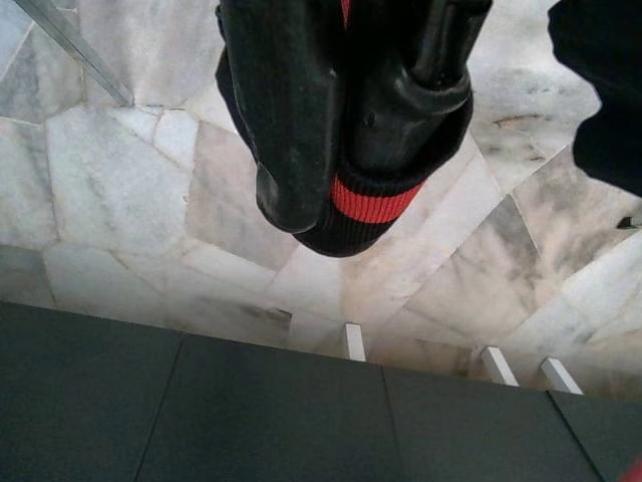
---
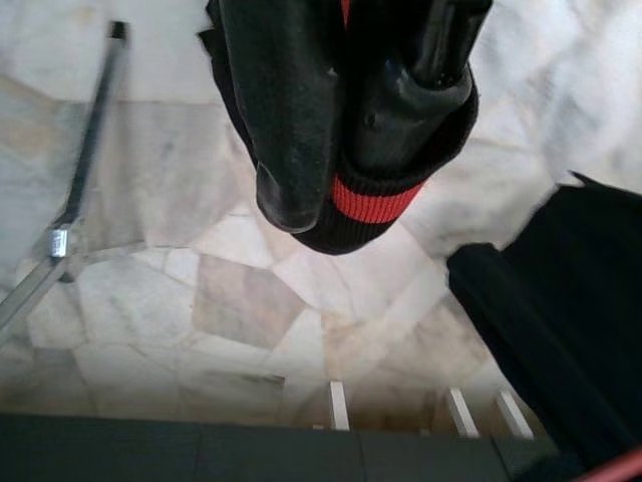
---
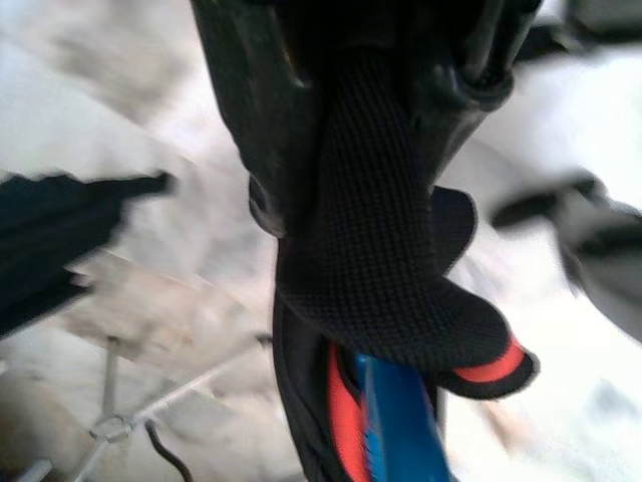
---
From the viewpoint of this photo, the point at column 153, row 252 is 93.1 cm away.
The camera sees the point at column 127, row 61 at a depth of 82.5 cm.
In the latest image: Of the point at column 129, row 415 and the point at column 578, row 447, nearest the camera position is the point at column 129, row 415.
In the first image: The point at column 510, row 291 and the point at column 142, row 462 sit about 82.5 cm from each other.
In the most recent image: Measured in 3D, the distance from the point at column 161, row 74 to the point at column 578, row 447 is 121.2 cm.
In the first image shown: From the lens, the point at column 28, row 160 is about 74.7 cm away.
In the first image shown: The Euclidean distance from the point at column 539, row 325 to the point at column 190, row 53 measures 98.5 cm.
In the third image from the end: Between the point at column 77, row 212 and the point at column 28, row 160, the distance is 12.3 cm.
